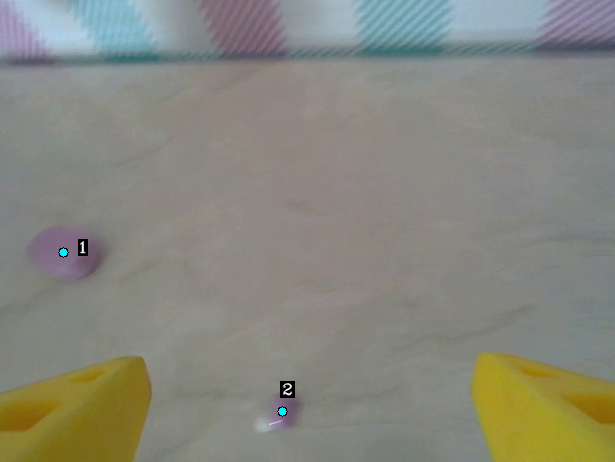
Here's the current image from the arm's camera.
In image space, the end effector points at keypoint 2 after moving down.
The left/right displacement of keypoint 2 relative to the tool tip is 1.5 centimetres left.
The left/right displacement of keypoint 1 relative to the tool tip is 20.3 centimetres left.
